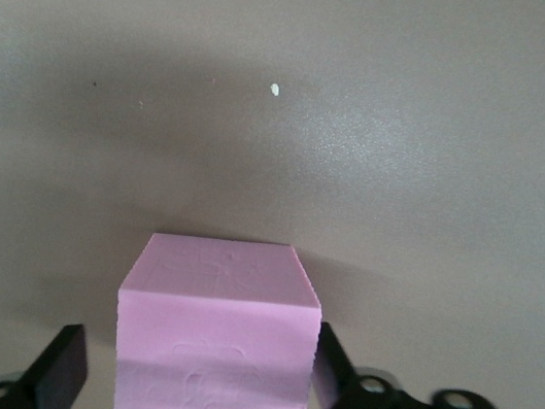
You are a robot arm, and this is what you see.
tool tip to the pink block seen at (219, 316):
1.9 inches.
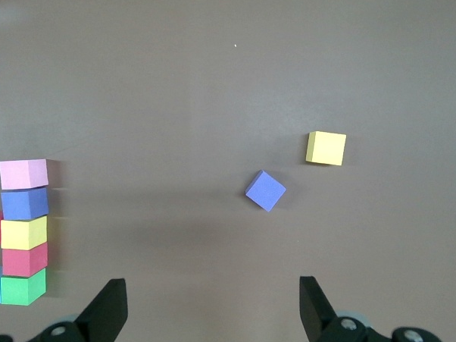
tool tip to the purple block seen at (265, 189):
17.3 inches.
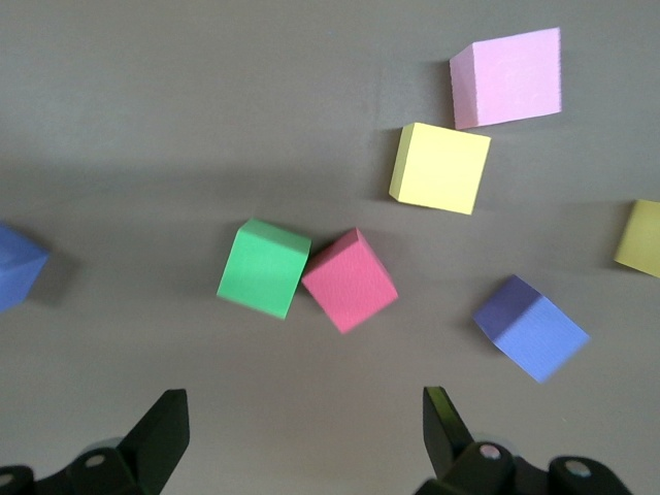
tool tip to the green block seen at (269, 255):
6.9 inches.
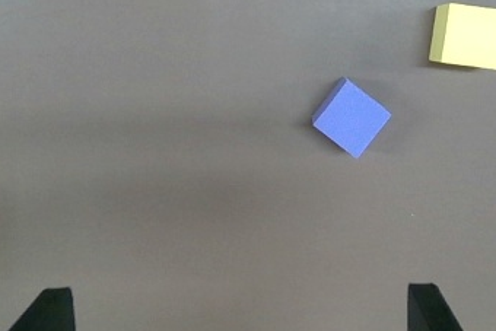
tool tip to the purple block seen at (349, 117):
17.3 inches.
